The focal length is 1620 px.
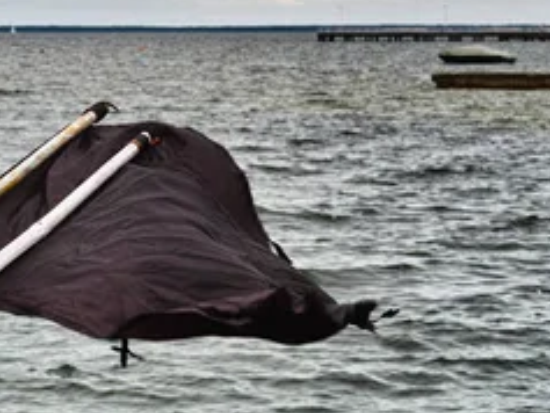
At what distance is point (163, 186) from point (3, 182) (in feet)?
2.41

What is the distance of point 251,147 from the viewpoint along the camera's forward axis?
54.5m

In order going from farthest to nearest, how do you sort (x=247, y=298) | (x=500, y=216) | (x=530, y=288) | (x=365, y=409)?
1. (x=500, y=216)
2. (x=530, y=288)
3. (x=365, y=409)
4. (x=247, y=298)

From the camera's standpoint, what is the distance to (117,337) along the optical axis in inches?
254

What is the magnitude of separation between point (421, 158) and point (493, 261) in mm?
22583

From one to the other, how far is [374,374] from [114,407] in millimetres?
3217

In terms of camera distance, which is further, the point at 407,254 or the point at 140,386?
the point at 407,254

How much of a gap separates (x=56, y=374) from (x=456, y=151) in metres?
35.9

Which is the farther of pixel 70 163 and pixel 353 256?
pixel 353 256

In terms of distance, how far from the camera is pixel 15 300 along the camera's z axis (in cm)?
654

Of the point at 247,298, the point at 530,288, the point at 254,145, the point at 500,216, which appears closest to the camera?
the point at 247,298

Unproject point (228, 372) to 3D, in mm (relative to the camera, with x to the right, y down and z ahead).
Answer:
(-526, 1886, 18442)

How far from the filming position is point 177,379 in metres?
18.2

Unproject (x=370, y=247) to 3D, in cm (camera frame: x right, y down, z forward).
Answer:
(169, 73, 2935)

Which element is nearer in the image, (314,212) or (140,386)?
(140,386)

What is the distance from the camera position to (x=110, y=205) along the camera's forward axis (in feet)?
23.2

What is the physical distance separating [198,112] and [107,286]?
228 ft

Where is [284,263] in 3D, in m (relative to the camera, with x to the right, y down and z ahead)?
(0.04, 0.25, 7.22)

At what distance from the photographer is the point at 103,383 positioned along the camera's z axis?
1787 cm

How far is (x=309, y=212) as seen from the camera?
113ft

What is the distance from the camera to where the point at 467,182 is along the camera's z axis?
42630 millimetres

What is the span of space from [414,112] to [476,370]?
5700 cm

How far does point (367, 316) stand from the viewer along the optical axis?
6.84m
